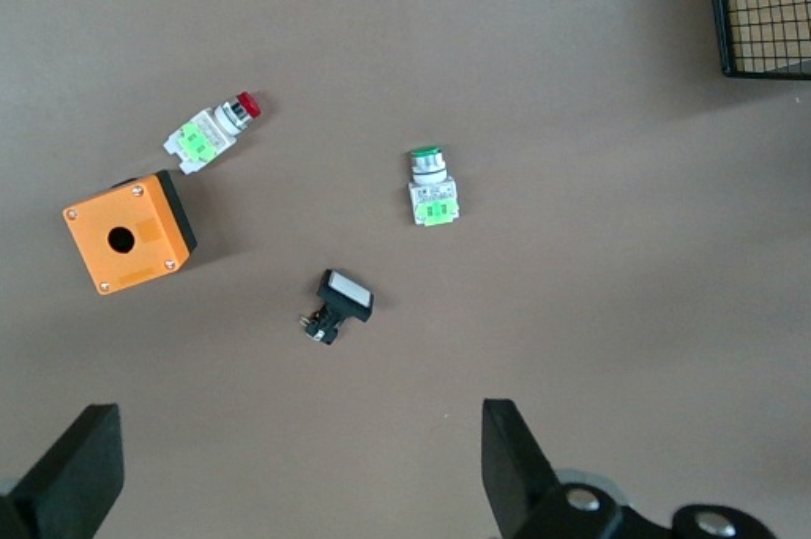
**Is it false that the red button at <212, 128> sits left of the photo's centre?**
No

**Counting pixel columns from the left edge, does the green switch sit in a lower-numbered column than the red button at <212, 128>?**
No

